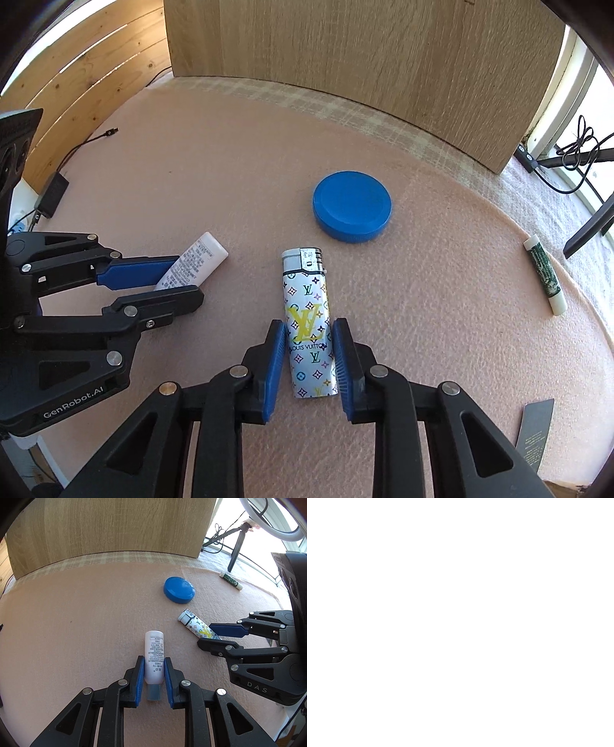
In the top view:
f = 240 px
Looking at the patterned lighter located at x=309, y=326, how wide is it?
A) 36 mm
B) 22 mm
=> B) 22 mm
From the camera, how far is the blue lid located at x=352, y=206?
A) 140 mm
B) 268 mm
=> A) 140 mm
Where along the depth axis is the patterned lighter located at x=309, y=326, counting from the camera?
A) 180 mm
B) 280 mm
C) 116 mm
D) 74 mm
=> C) 116 mm
